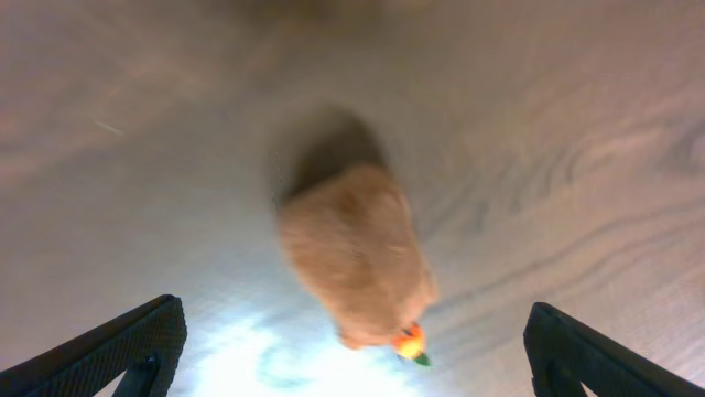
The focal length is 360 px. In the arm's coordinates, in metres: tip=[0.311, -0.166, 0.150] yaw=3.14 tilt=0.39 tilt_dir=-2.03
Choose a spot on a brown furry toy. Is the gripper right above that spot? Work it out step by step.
Brown furry toy: at (348, 235)
Where the gripper would land: (318, 251)
Offset right in the image ≈ 0.015 m
Offset up in the image ≈ 0.009 m
Image right, in the arm's axes = (cos(yaw), sin(yaw)) = (cos(3.14), sin(3.14)) = (-1.000, 0.002)
Image up, in the arm's axes = (-sin(yaw), cos(yaw)) = (-0.002, -1.000)
Move = offset right × image right + offset up × image up = 0.015 × (-1.000, 0.002) + 0.009 × (-0.002, -1.000) = (-0.015, -0.009) m
Target = tip + move = (0.311, -0.166) + (-0.015, -0.009) = (0.296, -0.175) m
Length of the move = √((-0.015)² + (-0.009)²) = 0.017 m
Lined up (within 0.02 m)? 0.017 < 0.02, so yes
